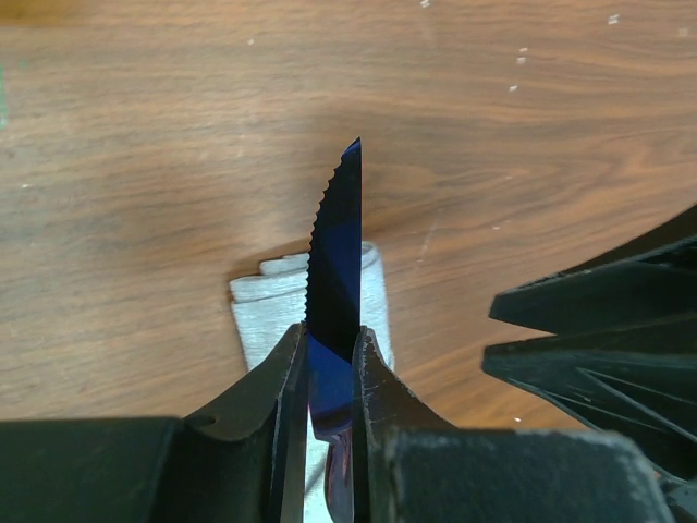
<question>is the point at [291, 428] further away than 2 in from cam
Write 1 for yes and 0 for no.</question>
<answer>1</answer>
<question>Distance from the point at [95, 319] to the point at [291, 428]?</question>
<answer>Just about 7.2 in.</answer>
<question>Can you tell me which is farther away, the point at [95, 319] or the point at [608, 340]?</question>
<answer>Farther: the point at [95, 319]</answer>
<question>Looking at this photo, would you say the point at [280, 70] is nearer to the camera than the point at [264, 409]? Write 1 for yes and 0 for no.</question>
<answer>0</answer>
<question>Find the real distance, not the image one, between the point at [608, 340] and the point at [264, 409].</question>
<answer>It's about 4.7 in.</answer>
<question>Between the point at [610, 333] and the point at [280, 70], what's the distance?</question>
<answer>It comes to 7.9 in.</answer>
<question>How much distance separates the camera from the point at [610, 333]?</question>
<answer>Its depth is about 5.6 in.</answer>
